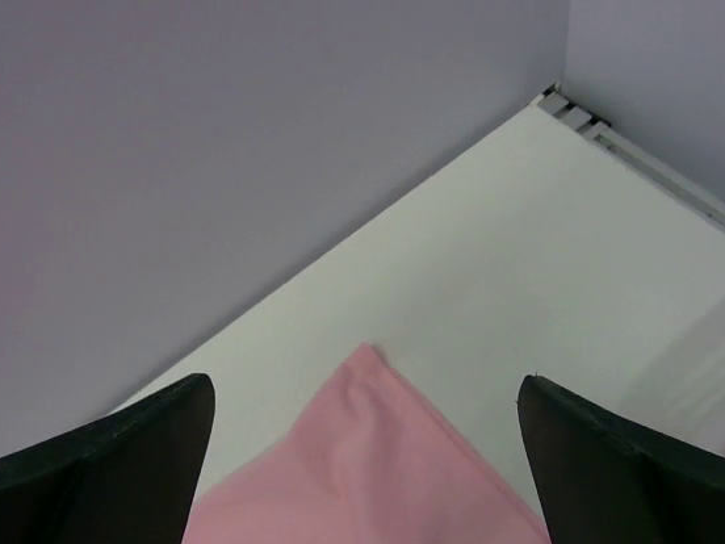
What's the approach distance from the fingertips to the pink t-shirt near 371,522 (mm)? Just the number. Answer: 39
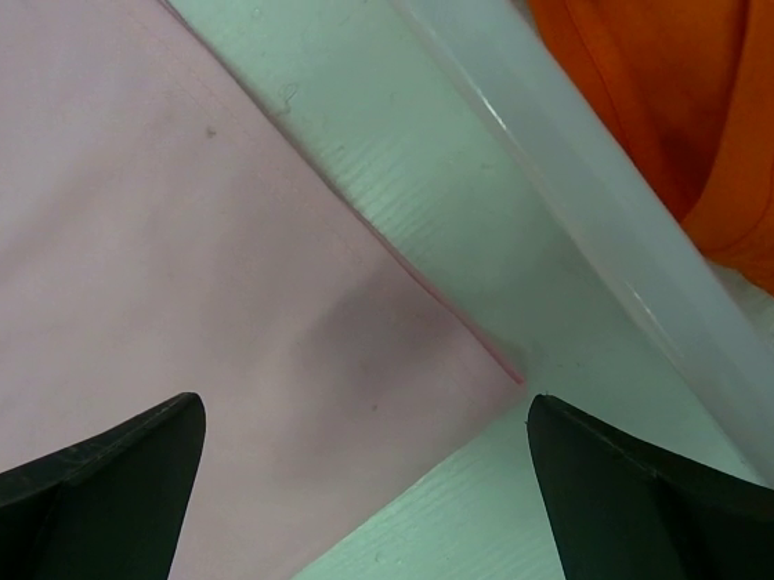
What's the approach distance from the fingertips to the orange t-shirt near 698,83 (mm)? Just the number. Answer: 74
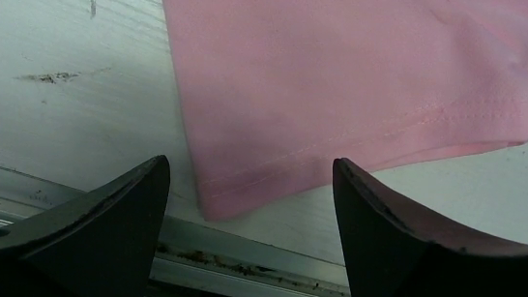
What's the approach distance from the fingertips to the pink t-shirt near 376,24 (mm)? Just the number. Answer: 59
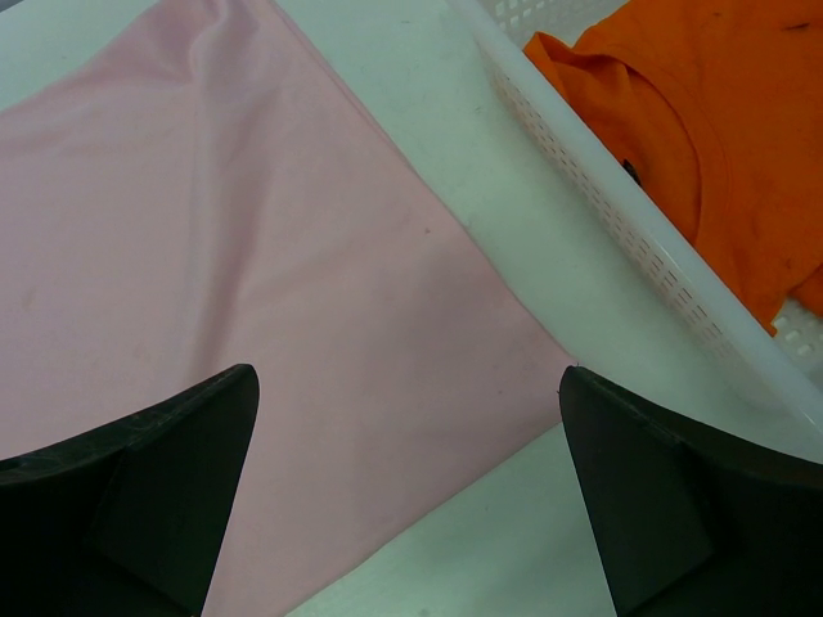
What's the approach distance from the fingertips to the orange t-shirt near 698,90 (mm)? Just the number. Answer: 228
